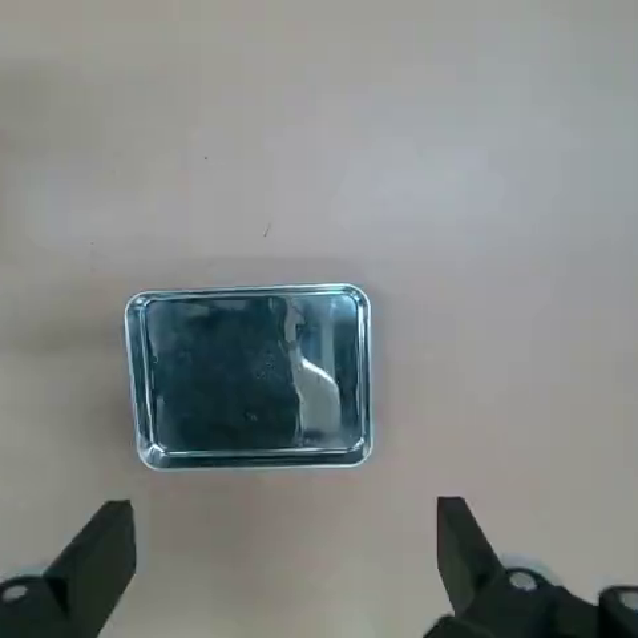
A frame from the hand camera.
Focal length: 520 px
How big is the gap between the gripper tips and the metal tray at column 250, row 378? The fingertips are 425 mm from the metal tray.
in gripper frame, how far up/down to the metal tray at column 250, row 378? Go 57 mm down.
